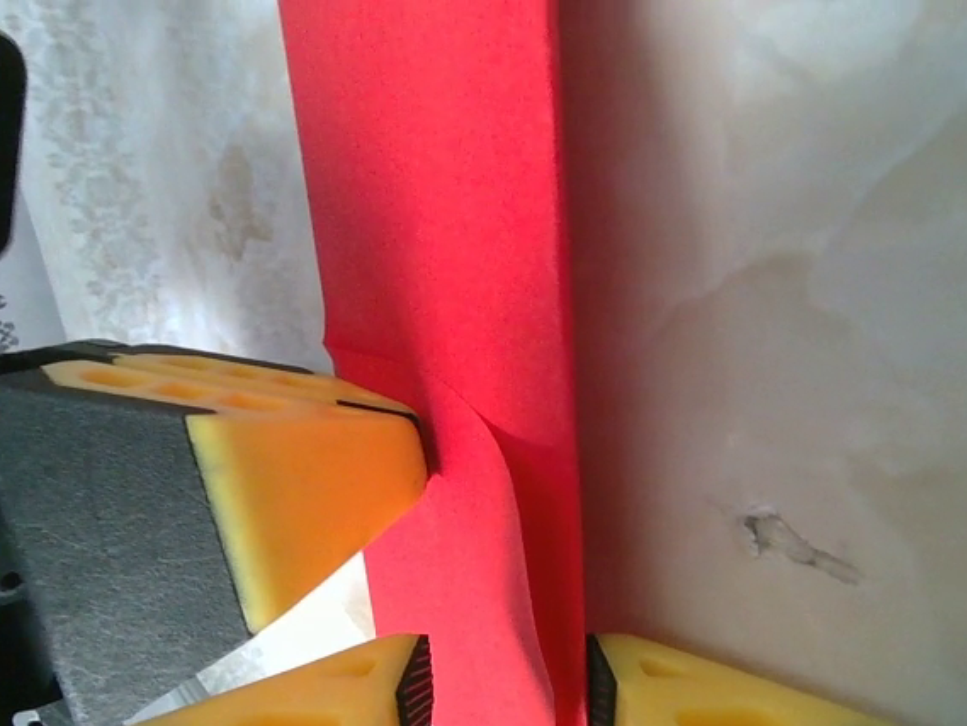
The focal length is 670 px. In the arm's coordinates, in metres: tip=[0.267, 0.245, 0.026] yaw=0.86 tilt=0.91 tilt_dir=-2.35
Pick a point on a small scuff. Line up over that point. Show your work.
Small scuff: pixel (787, 543)
Spot straight below the gripper: (563, 635)
Error right in the image ≈ 0.027 m
Error up in the image ≈ 0.026 m
Image right, in the arm's axes = (cos(yaw), sin(yaw)) = (cos(0.86), sin(0.86)) = (0.652, 0.758)
Image up, in the arm's axes = (-sin(yaw), cos(yaw)) = (-0.758, 0.652)
Move = error right × image right + error up × image up = 0.027 × (0.652, 0.758) + 0.026 × (-0.758, 0.652) = (-0.002, 0.037) m
Goal = tip + move = (0.267, 0.245) + (-0.002, 0.037) = (0.265, 0.282) m
Distance to move = √((-0.002)² + 0.037²) = 0.037 m
Lined up before the move (within 0.02 m)? 0.037 ≥ 0.02, so no
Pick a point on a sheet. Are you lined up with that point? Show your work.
Sheet: pixel (446, 220)
Spot straight below the gripper: (563, 635)
Error right in the image ≈ -0.030 m
Error up in the image ≈ 0.056 m
Image right, in the arm's axes = (cos(yaw), sin(yaw)) = (cos(0.86), sin(0.86)) = (0.652, 0.758)
Image up, in the arm's axes = (-sin(yaw), cos(yaw)) = (-0.758, 0.652)
Move = error right × image right + error up × image up = -0.030 × (0.652, 0.758) + 0.056 × (-0.758, 0.652) = (-0.062, 0.014) m
Goal = tip + move = (0.267, 0.245) + (-0.062, 0.014) = (0.205, 0.259) m
Distance to move = √((-0.062)² + 0.014²) = 0.064 m
Lined up (within 0.02 m)? 0.064 ≥ 0.02, so no
